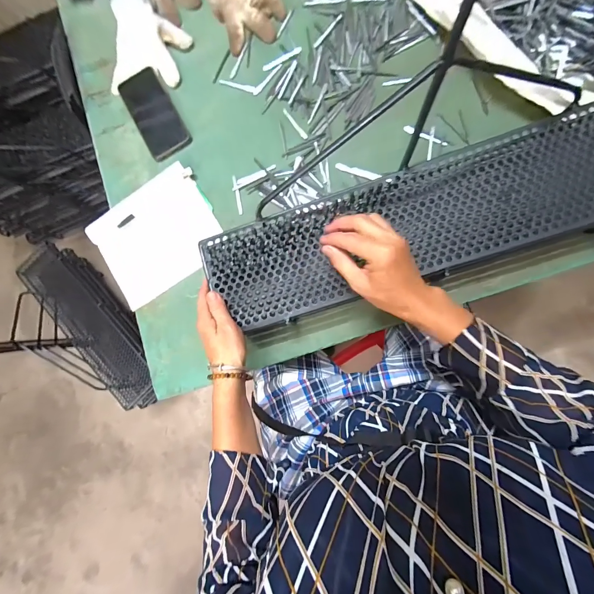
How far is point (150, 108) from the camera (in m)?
0.52
